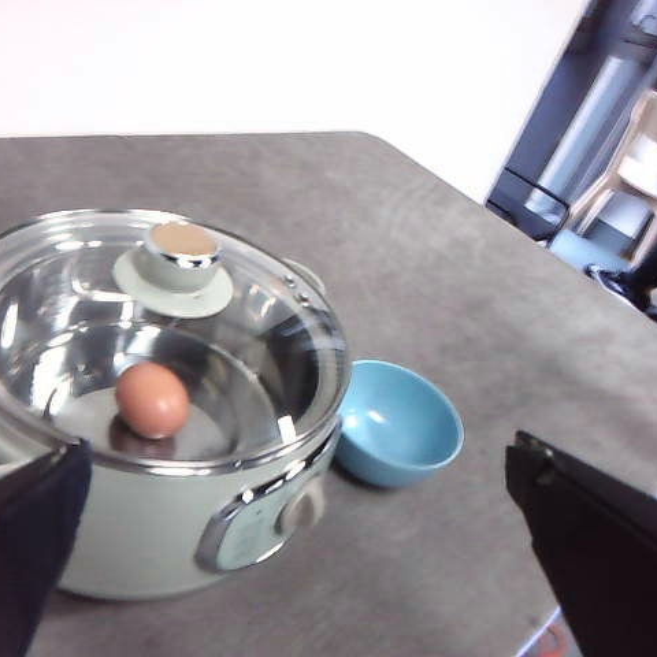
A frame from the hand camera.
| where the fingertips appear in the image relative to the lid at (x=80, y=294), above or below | below |
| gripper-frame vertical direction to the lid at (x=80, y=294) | down |
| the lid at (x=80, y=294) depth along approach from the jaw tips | 294 mm |
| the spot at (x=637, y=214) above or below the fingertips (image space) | above |
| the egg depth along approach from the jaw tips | 247 mm |
